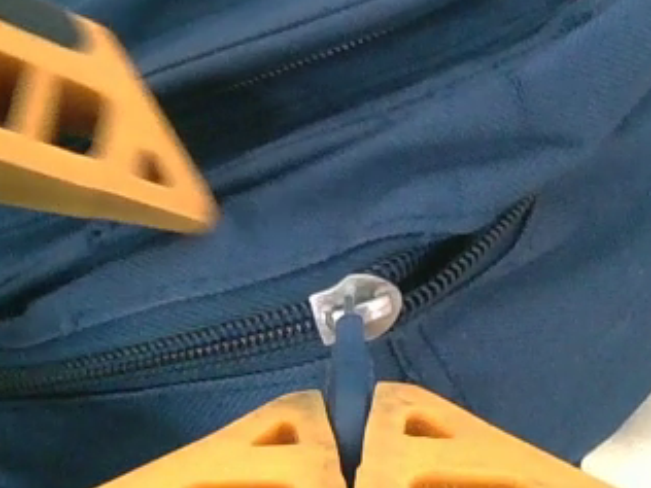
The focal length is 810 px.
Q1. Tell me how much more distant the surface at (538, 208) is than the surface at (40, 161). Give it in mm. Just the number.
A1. 23

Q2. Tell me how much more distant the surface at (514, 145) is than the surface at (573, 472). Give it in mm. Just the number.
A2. 55

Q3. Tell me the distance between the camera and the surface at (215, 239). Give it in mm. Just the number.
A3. 142

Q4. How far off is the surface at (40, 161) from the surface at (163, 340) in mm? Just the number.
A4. 37

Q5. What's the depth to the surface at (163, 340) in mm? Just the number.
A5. 137

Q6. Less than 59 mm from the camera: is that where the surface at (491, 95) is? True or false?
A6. false

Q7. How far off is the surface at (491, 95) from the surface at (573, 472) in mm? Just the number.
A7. 71

